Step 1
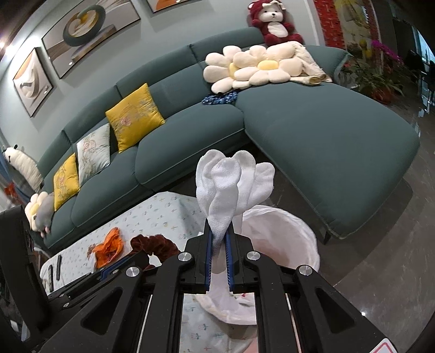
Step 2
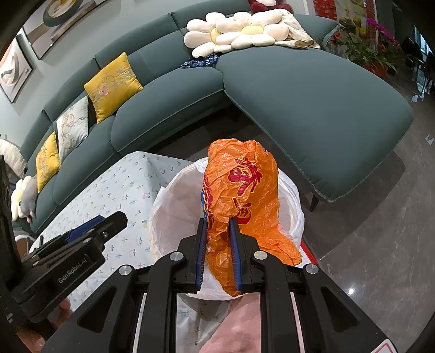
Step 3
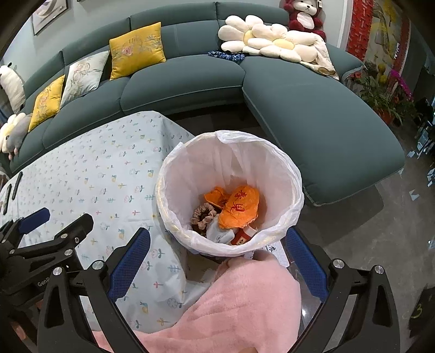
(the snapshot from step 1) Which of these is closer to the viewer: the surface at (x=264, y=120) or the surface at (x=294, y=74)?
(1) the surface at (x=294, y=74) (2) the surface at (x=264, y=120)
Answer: 2
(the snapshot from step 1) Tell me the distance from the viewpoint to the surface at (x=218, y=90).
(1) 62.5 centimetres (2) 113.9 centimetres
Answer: 2
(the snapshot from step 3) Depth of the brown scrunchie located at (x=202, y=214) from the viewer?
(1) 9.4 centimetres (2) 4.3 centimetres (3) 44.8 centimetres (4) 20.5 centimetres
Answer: 3
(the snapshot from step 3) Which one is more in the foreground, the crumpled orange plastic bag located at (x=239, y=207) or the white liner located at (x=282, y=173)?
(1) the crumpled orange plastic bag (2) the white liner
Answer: 2
